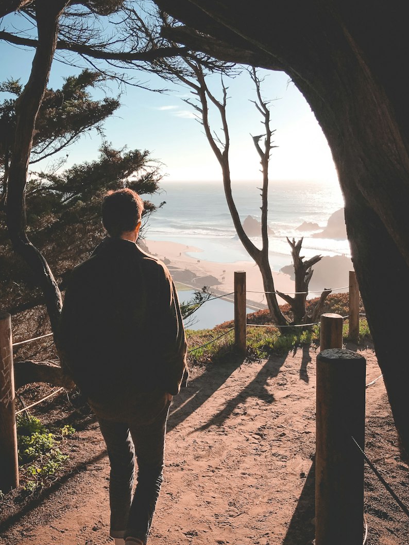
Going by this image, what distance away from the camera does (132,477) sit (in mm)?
2132

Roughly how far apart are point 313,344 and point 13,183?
18.6 feet

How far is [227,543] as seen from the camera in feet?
8.91

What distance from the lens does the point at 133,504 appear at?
203cm

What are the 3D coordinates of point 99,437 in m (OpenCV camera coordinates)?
(-1.06, 1.65, 4.13)

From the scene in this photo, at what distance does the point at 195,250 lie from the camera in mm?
52428

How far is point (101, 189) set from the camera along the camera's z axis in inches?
277

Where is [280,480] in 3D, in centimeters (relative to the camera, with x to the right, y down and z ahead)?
(61, 168, 343)

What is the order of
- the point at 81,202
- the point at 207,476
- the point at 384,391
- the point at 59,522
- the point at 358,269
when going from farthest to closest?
the point at 81,202
the point at 384,391
the point at 207,476
the point at 59,522
the point at 358,269

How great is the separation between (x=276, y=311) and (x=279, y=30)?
936cm

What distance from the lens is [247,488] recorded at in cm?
333

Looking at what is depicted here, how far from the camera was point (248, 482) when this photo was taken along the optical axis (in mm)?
3410

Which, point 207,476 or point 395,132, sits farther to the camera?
point 207,476

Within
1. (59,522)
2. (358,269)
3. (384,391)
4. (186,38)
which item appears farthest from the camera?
(384,391)

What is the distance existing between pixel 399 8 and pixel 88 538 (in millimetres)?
3242

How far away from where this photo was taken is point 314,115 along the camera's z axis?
5.57ft

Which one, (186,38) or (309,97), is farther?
(186,38)

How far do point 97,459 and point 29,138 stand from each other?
2.94 m

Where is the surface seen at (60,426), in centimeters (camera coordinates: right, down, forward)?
(-154, 163, 433)

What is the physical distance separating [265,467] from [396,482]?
101 centimetres

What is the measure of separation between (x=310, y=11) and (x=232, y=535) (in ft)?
9.84

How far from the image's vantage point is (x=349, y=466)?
5.46ft

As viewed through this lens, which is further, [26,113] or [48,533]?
[26,113]
